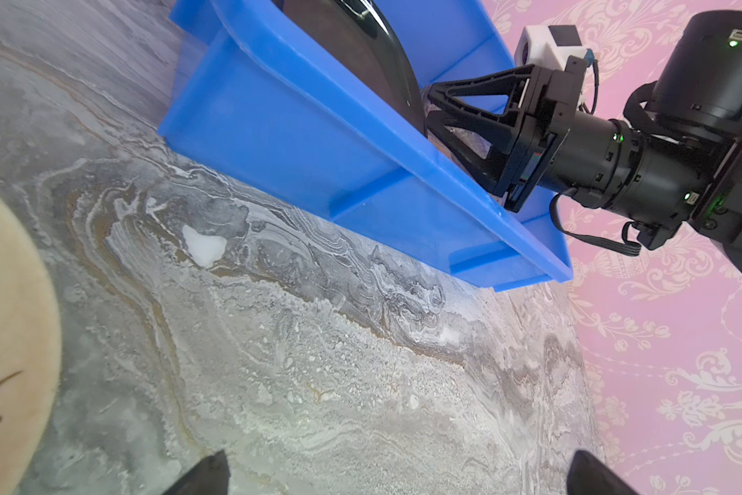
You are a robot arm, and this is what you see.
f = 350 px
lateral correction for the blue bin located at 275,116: Left
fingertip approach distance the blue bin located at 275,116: 10 cm
